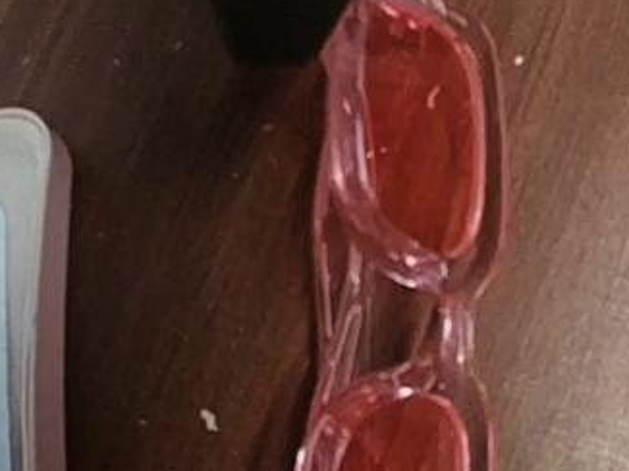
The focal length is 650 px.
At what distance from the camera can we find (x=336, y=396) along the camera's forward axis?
0.419 feet

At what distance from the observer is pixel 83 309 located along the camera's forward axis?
142mm

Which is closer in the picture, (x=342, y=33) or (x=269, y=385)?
(x=269, y=385)

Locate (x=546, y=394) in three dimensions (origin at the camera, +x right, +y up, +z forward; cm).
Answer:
(4.7, -3.2, 12.2)

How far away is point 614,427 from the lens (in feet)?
0.386

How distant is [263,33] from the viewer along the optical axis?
10.2 centimetres

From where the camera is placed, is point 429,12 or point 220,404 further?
point 429,12

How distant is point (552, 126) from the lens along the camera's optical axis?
13.9 cm

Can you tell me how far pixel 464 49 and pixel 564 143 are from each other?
1.29 inches

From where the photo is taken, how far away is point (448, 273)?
0.132m

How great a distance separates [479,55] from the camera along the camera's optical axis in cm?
14.7

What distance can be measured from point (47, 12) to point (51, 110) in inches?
1.36

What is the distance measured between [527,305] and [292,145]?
0.062 metres

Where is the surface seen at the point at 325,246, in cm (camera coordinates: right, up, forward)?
(0.2, -0.2, 13.8)

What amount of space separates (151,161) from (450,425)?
0.090m

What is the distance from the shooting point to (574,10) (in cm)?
14.7

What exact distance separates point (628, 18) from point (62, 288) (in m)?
0.151

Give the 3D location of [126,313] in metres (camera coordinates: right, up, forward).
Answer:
(-0.042, -0.017, 0.140)

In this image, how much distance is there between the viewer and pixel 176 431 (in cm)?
13.1

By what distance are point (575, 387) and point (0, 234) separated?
13.6 cm
